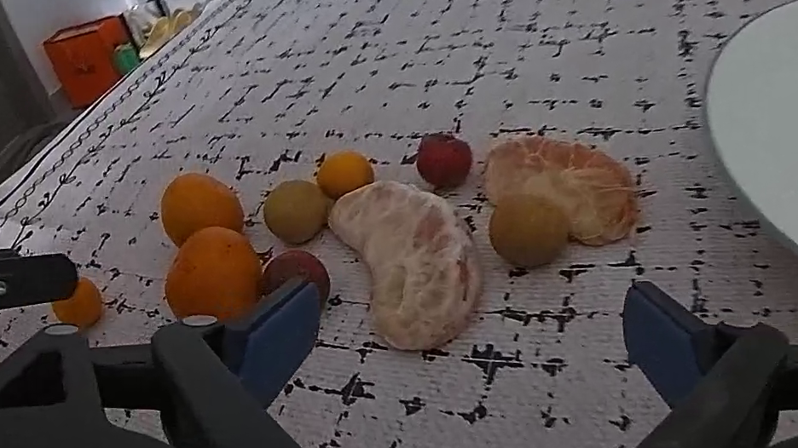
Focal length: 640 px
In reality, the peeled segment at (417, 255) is 0.041 m wide.
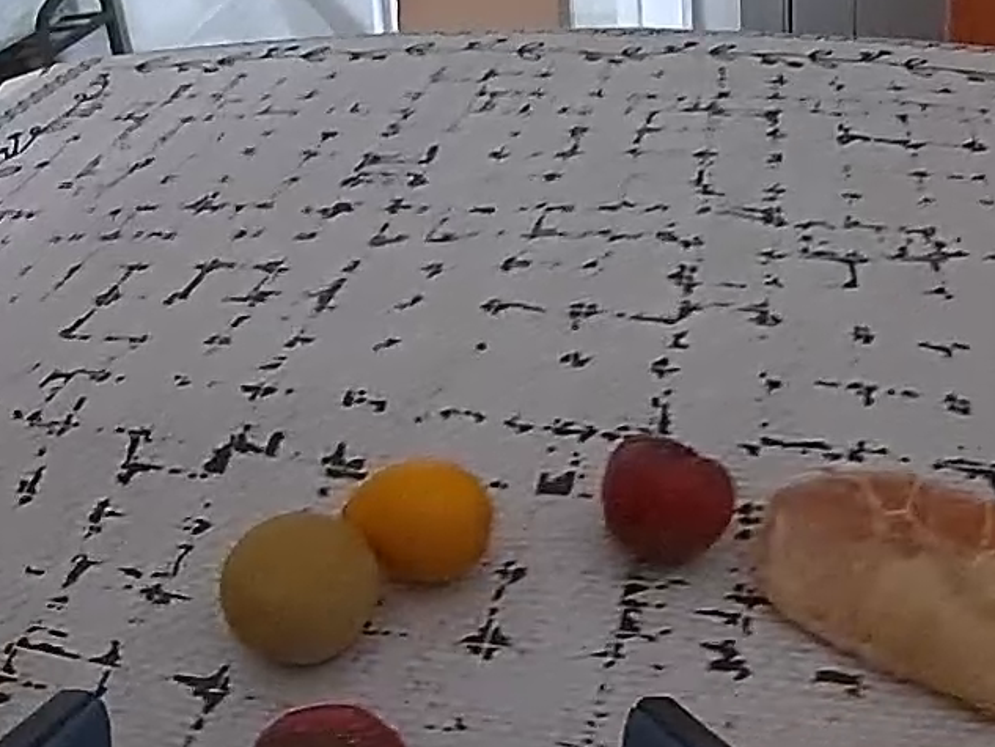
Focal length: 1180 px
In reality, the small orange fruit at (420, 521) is 0.024 m wide.
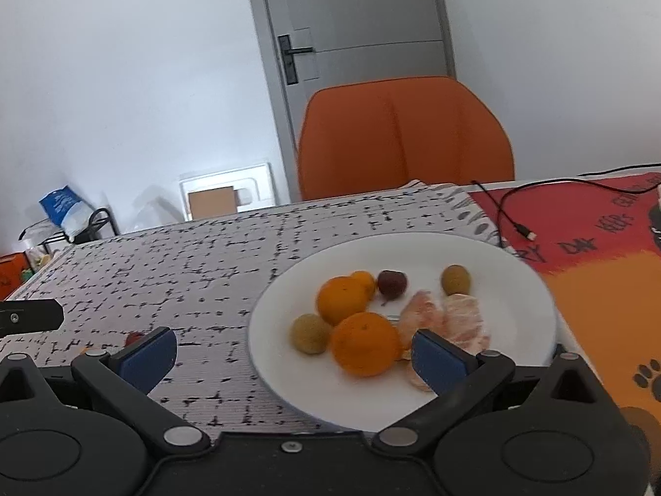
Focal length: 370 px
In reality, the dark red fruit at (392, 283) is 0.025 m wide.
